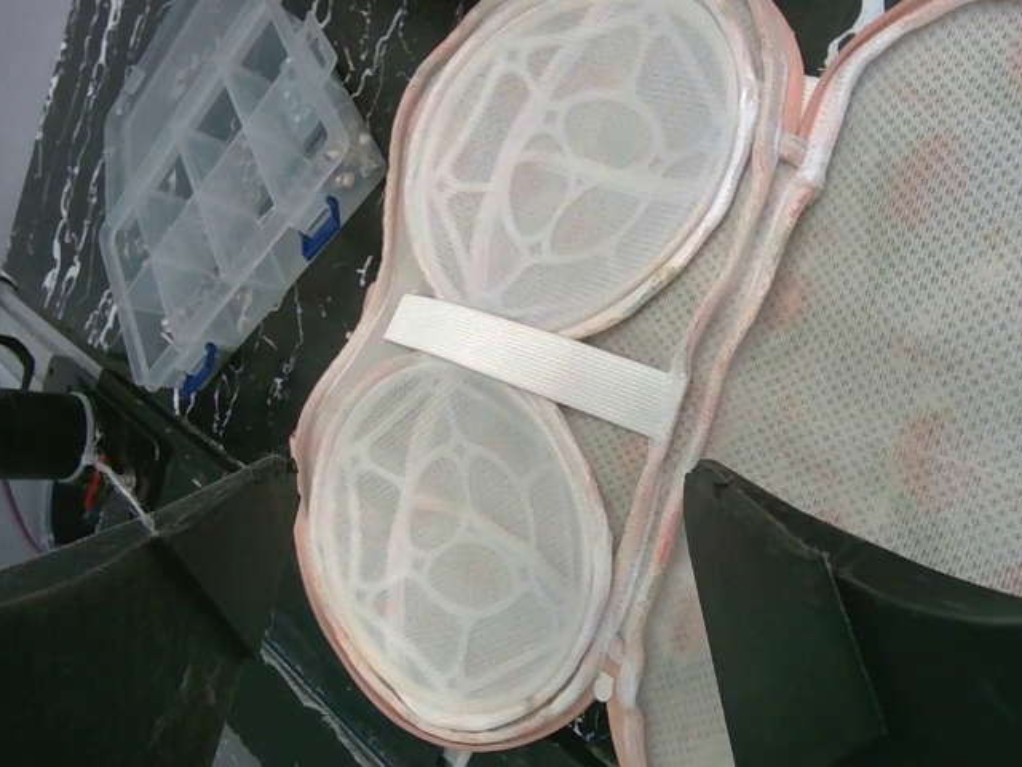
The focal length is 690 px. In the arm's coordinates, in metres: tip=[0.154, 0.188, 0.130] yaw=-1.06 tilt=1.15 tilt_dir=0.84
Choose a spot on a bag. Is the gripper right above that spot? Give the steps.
Bag: at (917, 347)
Going straight down, the gripper lands at: (698, 484)
Offset right in the image ≈ 0.073 m
Offset up in the image ≈ 0.040 m
Image right, in the arm's axes = (cos(yaw), sin(yaw)) = (cos(-1.06), sin(-1.06)) = (0.489, -0.872)
Image up, in the arm's axes = (-sin(yaw), cos(yaw)) = (0.872, 0.489)
Move = offset right × image right + offset up × image up = 0.073 × (0.489, -0.872) + 0.040 × (0.872, 0.489) = (0.071, -0.044) m
Target = tip + move = (0.154, 0.188) + (0.071, -0.044) = (0.225, 0.144) m
Distance to move = √(0.071² + (-0.044)²) = 0.084 m
Lined up (within 0.02 m)? 0.084 ≥ 0.02, so no
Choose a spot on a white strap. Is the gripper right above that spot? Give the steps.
White strap: at (626, 392)
Going straight down, the gripper lands at: (698, 484)
Offset right in the image ≈ -0.013 m
Offset up in the image ≈ 0.032 m
Image right, in the arm's axes = (cos(yaw), sin(yaw)) = (cos(-1.06), sin(-1.06)) = (0.489, -0.872)
Image up, in the arm's axes = (-sin(yaw), cos(yaw)) = (0.872, 0.489)
Move = offset right × image right + offset up × image up = -0.013 × (0.489, -0.872) + 0.032 × (0.872, 0.489) = (0.022, 0.027) m
Target = tip + move = (0.154, 0.188) + (0.022, 0.027) = (0.176, 0.215) m
Distance to move = √(0.022² + 0.027²) = 0.035 m
Lined up (within 0.02 m)? 0.035 ≥ 0.02, so no
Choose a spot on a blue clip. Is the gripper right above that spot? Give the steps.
Blue clip: at (310, 240)
Going straight down, the gripper lands at: (698, 484)
Offset right in the image ≈ -0.181 m
Offset up in the image ≈ 0.125 m
Image right, in the arm's axes = (cos(yaw), sin(yaw)) = (cos(-1.06), sin(-1.06)) = (0.489, -0.872)
Image up, in the arm's axes = (-sin(yaw), cos(yaw)) = (0.872, 0.489)
Move = offset right × image right + offset up × image up = -0.181 × (0.489, -0.872) + 0.125 × (0.872, 0.489) = (0.020, 0.219) m
Target = tip + move = (0.154, 0.188) + (0.020, 0.219) = (0.174, 0.407) m
Distance to move = √(0.020² + 0.219²) = 0.220 m
Lined up (within 0.02 m)? 0.220 ≥ 0.02, so no
